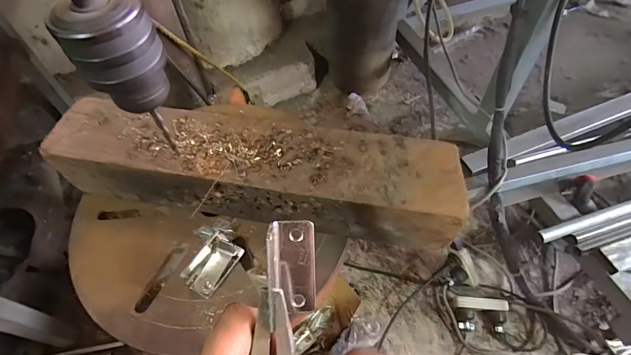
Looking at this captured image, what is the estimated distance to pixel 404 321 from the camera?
852mm

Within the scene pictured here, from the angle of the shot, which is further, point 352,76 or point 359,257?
point 352,76

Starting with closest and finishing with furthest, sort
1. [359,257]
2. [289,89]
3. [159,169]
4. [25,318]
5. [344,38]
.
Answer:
1. [159,169]
2. [25,318]
3. [359,257]
4. [344,38]
5. [289,89]

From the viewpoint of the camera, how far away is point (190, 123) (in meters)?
0.38

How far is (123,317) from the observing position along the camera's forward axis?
353mm

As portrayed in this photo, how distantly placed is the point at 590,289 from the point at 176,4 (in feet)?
3.35

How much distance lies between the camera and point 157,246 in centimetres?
39.4

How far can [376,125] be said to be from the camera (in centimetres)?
116.6

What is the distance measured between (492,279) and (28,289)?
3.430ft

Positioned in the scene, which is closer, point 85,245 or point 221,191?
point 221,191

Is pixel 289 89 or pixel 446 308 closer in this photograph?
pixel 446 308

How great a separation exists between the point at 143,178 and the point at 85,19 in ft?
0.61

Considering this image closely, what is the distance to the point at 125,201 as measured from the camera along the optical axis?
42.4cm

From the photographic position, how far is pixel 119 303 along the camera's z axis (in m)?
0.36

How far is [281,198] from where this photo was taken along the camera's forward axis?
1.129ft

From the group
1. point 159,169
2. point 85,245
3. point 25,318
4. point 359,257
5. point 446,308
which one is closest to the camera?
point 159,169

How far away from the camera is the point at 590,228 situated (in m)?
0.75

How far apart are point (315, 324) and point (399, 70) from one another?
0.95 metres

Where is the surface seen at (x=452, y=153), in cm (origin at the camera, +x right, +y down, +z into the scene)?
(13.1, -2.3, 34.7)

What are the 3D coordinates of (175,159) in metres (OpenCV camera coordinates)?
(-0.135, -0.017, 0.350)

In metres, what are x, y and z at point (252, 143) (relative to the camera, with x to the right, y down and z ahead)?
(-0.062, -0.034, 0.362)

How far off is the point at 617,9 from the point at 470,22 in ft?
1.89

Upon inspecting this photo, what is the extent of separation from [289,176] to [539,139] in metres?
0.73
